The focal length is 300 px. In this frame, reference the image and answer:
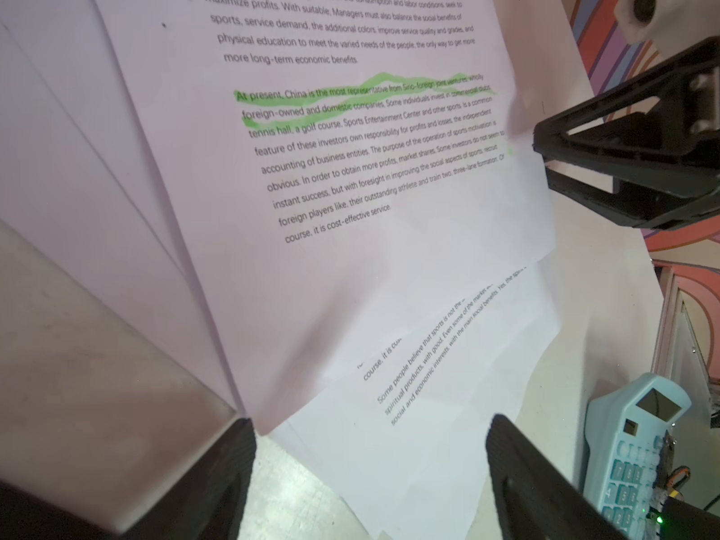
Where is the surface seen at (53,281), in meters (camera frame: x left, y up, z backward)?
(0.082, -0.003, -0.082)

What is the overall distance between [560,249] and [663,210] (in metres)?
0.067

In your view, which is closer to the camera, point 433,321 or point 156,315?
point 156,315

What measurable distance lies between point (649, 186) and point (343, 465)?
7.76 inches

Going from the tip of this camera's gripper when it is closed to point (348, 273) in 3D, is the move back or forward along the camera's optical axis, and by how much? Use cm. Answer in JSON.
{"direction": "forward", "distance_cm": 3.6}

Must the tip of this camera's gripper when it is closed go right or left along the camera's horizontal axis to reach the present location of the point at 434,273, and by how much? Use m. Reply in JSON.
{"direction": "right", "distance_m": 0.038}

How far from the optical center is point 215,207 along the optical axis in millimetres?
104

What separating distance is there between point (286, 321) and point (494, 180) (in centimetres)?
15.4

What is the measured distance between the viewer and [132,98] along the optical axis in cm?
9.2

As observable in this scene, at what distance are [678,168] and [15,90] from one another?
0.817 feet

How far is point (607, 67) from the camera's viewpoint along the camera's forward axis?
31.8cm

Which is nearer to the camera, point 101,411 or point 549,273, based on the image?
point 101,411

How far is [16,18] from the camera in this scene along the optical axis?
79 millimetres

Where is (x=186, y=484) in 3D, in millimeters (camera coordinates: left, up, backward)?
(38, -44, -68)

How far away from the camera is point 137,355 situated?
0.300 feet

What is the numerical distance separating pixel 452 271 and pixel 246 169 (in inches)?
4.48

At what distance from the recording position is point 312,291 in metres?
0.122

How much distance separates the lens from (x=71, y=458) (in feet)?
0.272

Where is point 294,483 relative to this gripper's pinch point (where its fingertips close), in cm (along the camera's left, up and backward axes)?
(2.6, -2.6, -2.1)

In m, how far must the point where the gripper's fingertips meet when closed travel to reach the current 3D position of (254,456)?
0.035

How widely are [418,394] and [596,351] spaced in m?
0.220

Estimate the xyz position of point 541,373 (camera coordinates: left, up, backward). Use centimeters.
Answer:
(-13.0, -7.0, -21.6)

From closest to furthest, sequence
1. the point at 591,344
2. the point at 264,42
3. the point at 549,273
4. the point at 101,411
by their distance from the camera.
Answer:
the point at 101,411 < the point at 264,42 < the point at 549,273 < the point at 591,344

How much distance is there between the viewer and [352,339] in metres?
0.131

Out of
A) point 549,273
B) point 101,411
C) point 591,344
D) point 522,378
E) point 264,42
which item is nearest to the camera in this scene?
point 101,411

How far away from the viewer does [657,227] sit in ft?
0.654
